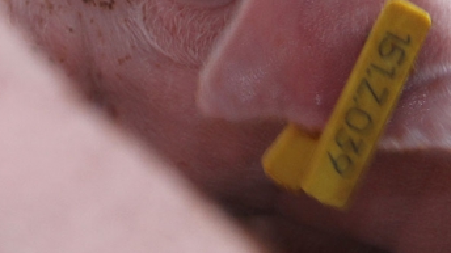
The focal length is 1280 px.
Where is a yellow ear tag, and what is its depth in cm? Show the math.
Location: (352, 113)
Edge pixels: (302, 189), (420, 8)
Apparent span = √((420 - 302)² + (189 - 8)²) = 216 px
True span ≈ 4.0 cm
Depth = focal length × true span / apparent span = 1280 × 4.0 / 216 = 23.7 cm
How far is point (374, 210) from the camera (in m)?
0.275
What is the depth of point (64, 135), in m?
0.172
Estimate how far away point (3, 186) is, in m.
0.164
